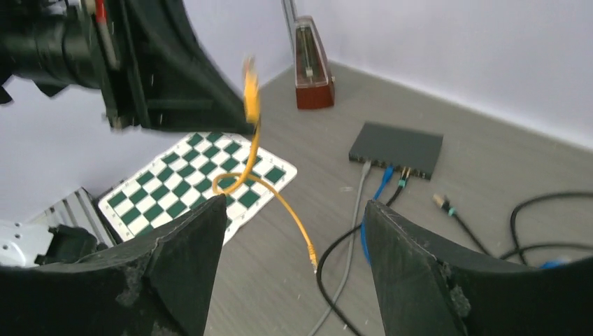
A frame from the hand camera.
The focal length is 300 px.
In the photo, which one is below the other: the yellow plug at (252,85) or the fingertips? The fingertips appear below the yellow plug at (252,85) in the photo.
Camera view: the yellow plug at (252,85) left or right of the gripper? The yellow plug at (252,85)? left.
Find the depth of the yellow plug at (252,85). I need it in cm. I'd say 21.6 centimetres.
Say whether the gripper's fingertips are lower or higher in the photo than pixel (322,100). In the photo, the gripper's fingertips appear lower than pixel (322,100).
